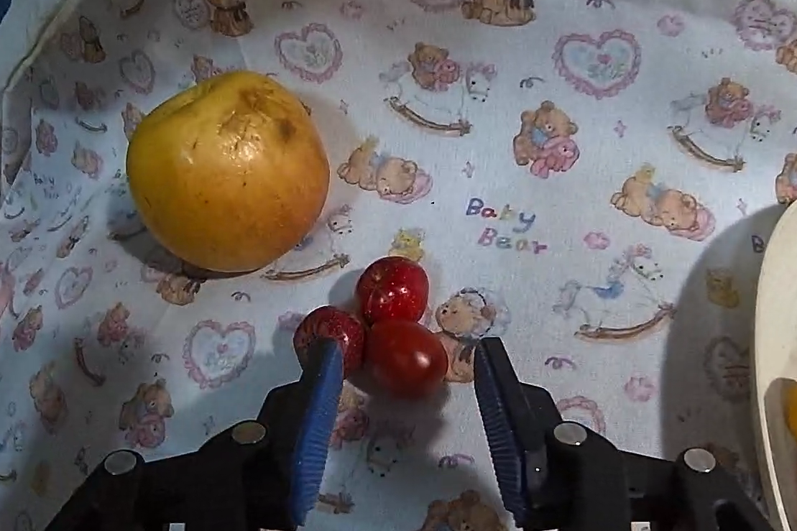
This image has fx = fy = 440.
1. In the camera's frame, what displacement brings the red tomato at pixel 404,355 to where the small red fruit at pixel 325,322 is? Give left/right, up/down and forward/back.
Left: 2.6 centimeters; up: 0.8 centimeters; forward: 0.9 centimeters.
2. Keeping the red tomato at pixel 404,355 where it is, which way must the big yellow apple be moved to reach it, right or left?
Right.
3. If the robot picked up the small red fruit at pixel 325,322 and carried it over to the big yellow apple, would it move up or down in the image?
Up.
